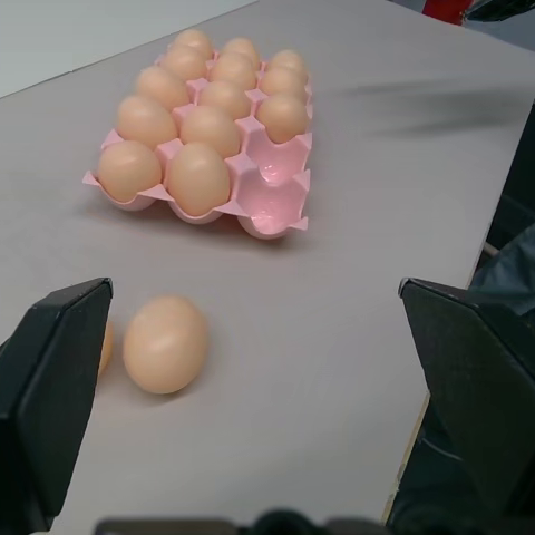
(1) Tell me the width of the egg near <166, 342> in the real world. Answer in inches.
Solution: 1.4
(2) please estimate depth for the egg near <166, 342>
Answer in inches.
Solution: 7.2
